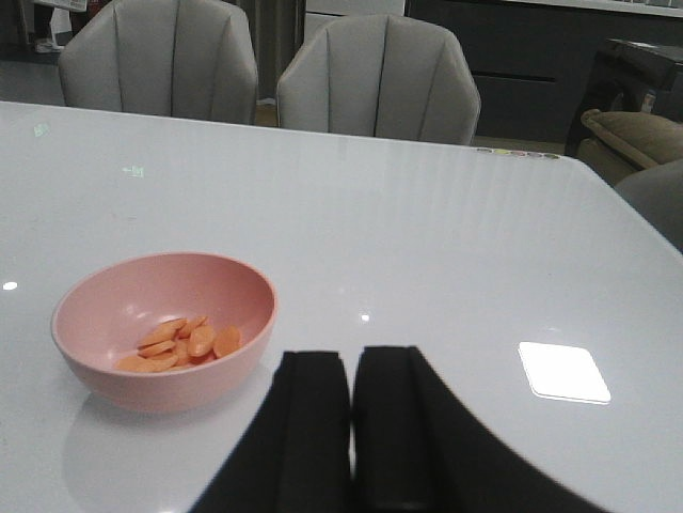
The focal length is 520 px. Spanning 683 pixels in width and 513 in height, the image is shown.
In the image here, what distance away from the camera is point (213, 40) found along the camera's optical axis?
1.312m

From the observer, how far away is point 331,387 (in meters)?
0.102

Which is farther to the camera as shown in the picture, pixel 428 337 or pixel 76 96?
pixel 76 96

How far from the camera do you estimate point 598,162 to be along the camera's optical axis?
1.526 m

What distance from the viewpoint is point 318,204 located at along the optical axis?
640 millimetres

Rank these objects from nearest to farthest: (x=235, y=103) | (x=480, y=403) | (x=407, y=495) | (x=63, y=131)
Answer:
(x=407, y=495), (x=480, y=403), (x=63, y=131), (x=235, y=103)

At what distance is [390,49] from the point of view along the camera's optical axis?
130.1 centimetres

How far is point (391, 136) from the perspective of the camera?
52.32 inches

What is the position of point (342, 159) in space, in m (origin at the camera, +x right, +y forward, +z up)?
(0.005, 0.795, 0.128)

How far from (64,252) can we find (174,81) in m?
0.992

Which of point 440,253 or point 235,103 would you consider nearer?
point 440,253

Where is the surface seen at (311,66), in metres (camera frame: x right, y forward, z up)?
(-0.065, 1.252, 0.421)

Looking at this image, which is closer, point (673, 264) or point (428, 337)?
point (428, 337)

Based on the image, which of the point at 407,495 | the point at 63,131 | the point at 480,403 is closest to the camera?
the point at 407,495

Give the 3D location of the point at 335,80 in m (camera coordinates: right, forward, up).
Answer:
(-0.007, 1.293, 0.401)

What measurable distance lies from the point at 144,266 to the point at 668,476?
0.370m

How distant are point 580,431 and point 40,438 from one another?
336 mm

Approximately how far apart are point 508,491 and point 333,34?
132.3cm

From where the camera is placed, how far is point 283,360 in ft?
0.380

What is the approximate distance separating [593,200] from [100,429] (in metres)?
0.664

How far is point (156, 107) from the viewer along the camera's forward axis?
1.380 metres

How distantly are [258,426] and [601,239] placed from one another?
0.621 m

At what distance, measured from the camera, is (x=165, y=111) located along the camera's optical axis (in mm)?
1390
